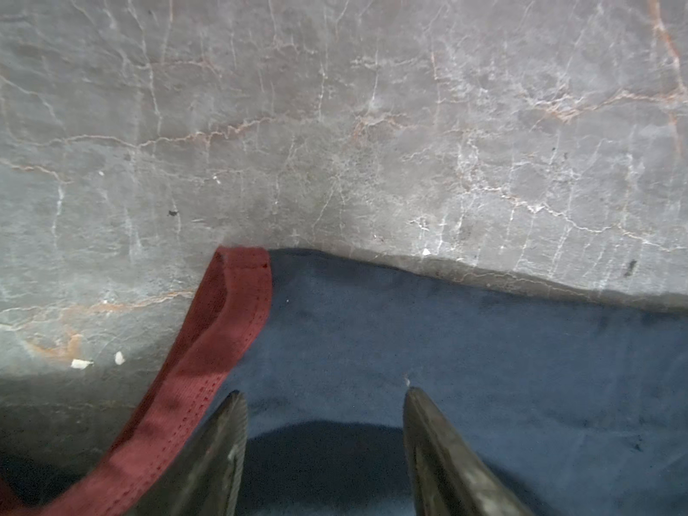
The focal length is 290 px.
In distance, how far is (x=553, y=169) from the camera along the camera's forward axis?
5.32 inches

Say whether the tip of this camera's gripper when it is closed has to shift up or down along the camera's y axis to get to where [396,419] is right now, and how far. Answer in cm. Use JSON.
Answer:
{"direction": "down", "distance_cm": 2.3}

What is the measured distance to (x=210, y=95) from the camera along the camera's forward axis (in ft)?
0.33

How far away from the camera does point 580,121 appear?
13.3 cm

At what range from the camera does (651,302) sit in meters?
0.17

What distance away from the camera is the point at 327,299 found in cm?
12.2

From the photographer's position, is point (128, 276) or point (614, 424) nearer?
point (128, 276)

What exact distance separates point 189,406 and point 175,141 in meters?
0.09

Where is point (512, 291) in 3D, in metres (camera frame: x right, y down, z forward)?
(0.080, 0.015, 0.145)

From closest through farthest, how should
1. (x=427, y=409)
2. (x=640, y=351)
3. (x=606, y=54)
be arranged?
(x=427, y=409)
(x=606, y=54)
(x=640, y=351)

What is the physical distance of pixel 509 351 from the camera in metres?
0.15

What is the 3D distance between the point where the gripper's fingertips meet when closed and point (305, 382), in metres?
0.03

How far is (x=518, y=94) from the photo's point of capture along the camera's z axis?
12.4 centimetres

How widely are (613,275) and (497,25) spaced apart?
12.7 centimetres

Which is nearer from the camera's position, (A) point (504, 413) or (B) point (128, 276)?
(B) point (128, 276)

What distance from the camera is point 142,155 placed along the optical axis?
0.323 feet

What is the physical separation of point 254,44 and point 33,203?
0.10m

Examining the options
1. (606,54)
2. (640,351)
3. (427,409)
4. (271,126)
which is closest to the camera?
(427,409)

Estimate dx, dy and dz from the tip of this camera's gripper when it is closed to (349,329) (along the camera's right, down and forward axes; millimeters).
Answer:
(9, -19, 32)

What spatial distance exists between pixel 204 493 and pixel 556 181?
0.551 ft

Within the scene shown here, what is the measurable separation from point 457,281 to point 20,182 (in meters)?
0.17

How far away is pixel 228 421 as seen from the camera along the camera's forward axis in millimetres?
77

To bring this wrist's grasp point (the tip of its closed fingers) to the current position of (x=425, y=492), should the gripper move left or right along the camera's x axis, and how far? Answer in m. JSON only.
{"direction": "right", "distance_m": 0.027}

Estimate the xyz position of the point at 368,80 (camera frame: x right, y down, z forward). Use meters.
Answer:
(0.009, -0.064, 0.110)

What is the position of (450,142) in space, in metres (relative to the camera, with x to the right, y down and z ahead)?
(0.044, -0.045, 0.122)

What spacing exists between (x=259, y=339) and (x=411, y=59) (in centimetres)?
12.1

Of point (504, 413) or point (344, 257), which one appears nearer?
point (344, 257)
